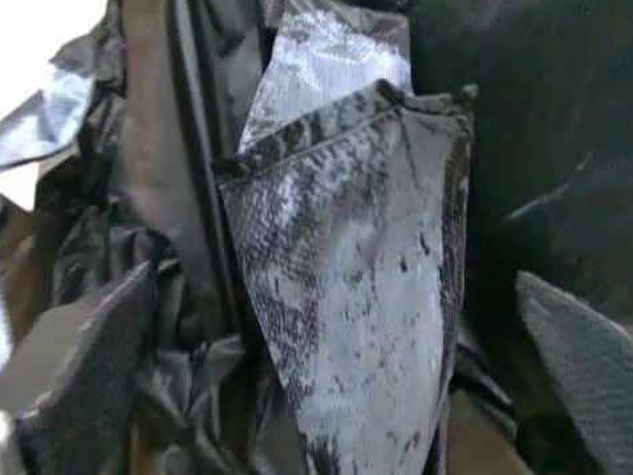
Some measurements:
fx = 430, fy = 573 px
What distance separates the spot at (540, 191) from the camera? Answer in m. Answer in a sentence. The range from the camera to the spot at (540, 191) is 0.205 meters.
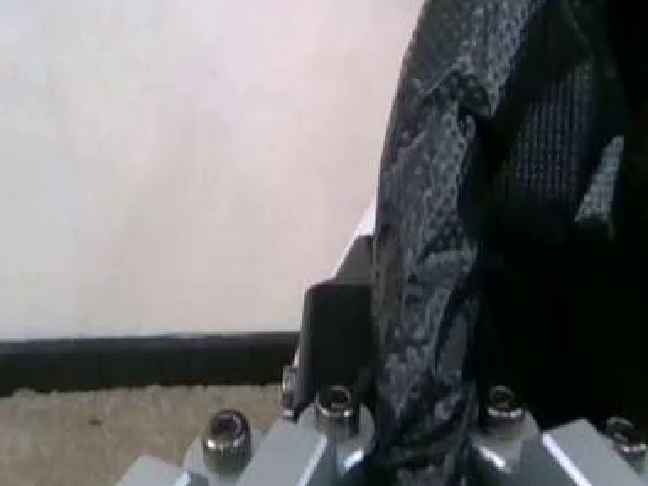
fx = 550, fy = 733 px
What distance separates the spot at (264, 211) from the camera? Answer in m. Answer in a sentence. The range from the camera to the spot at (264, 211) is 0.487 meters.
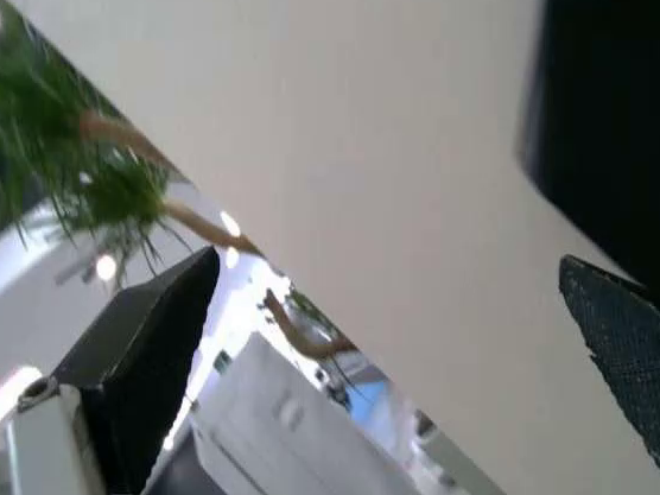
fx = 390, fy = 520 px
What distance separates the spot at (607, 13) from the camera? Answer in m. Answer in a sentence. The range from the camera to the spot at (607, 13) is 0.234 meters.
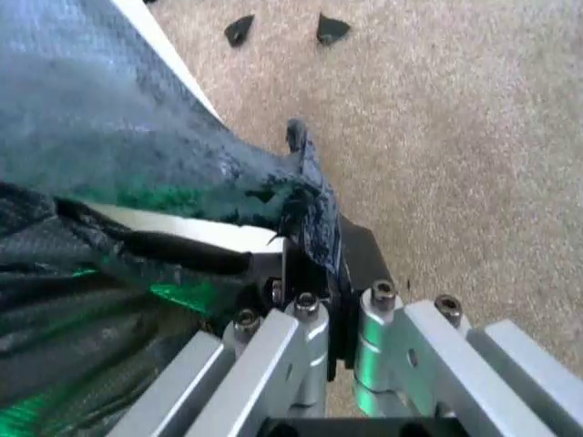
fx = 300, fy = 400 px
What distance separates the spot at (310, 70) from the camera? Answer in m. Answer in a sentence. The range from the camera to the spot at (310, 70) is 0.383 meters.
